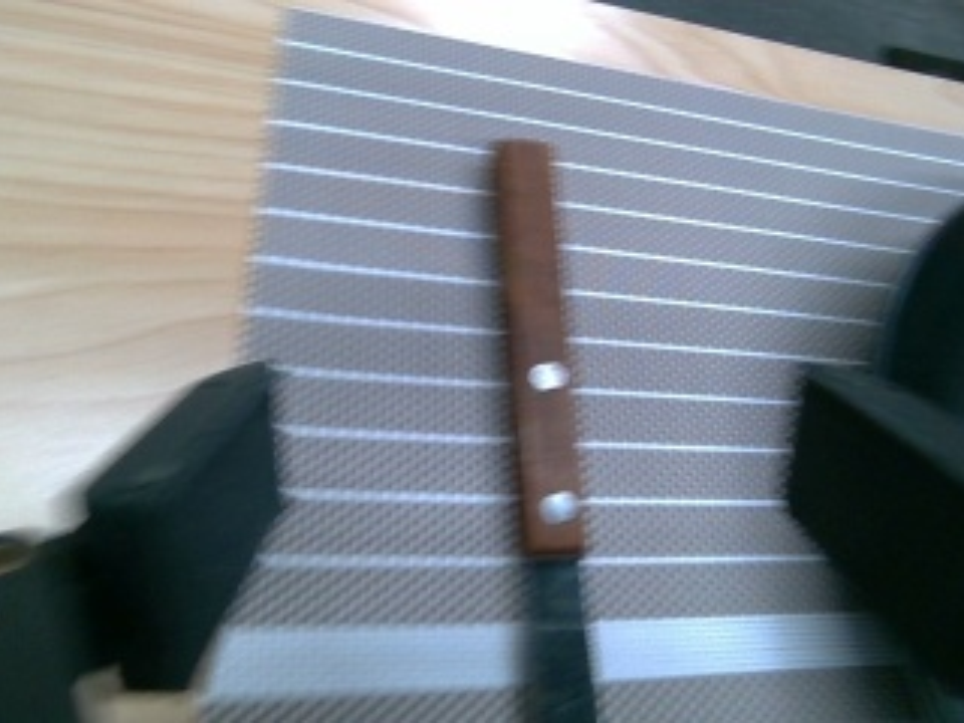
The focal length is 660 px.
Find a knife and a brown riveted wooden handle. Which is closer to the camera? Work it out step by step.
Knife: at (561, 694), depth ~ 11.4 cm
Brown riveted wooden handle: at (549, 474), depth ~ 13.4 cm
Comparison: 11.4 < 13.4
Answer: knife
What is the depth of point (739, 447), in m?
0.158
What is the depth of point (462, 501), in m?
0.137
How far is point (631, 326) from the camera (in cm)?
16.2
